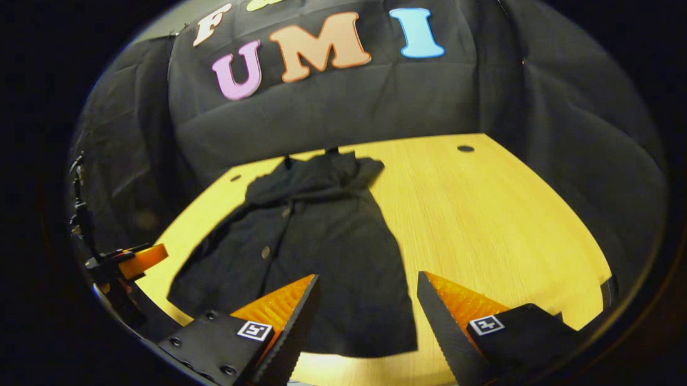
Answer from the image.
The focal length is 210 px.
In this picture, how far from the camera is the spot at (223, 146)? The depth is 92.8 centimeters.
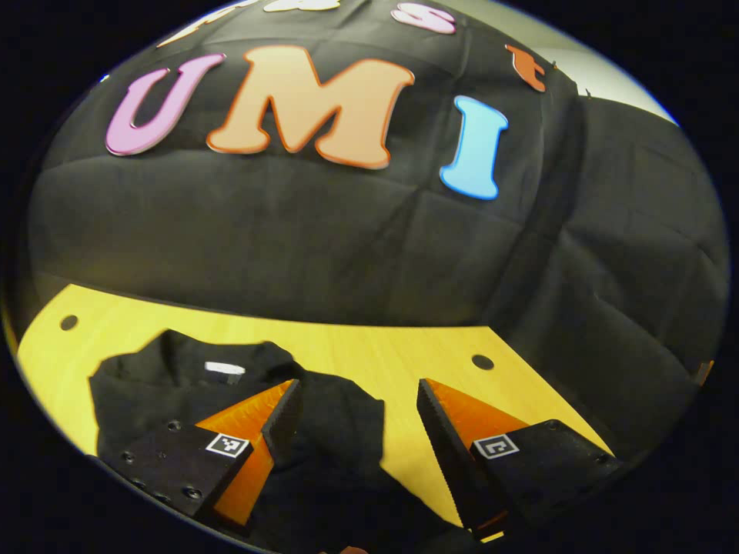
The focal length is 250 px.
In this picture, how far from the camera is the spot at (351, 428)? The depth is 23.7 centimeters.
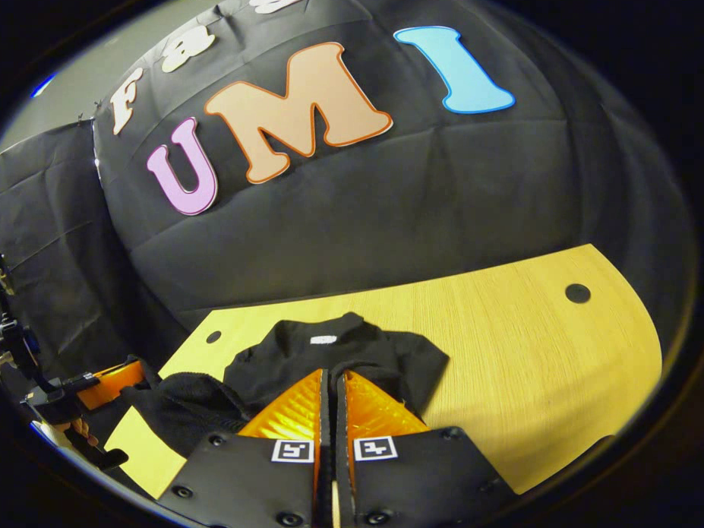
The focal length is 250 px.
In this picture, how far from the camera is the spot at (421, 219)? The depth is 50.7 centimeters.
